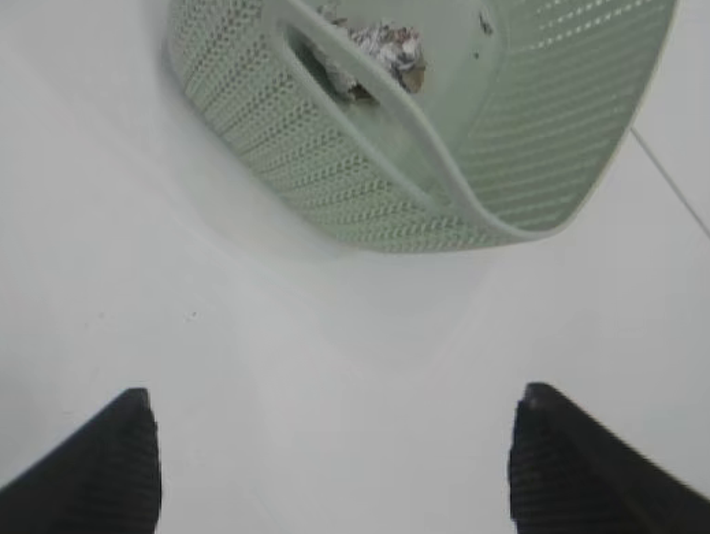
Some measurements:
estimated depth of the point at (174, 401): 22.5 cm
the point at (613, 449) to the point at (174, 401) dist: 16.4 cm
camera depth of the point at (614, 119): 26.7 cm
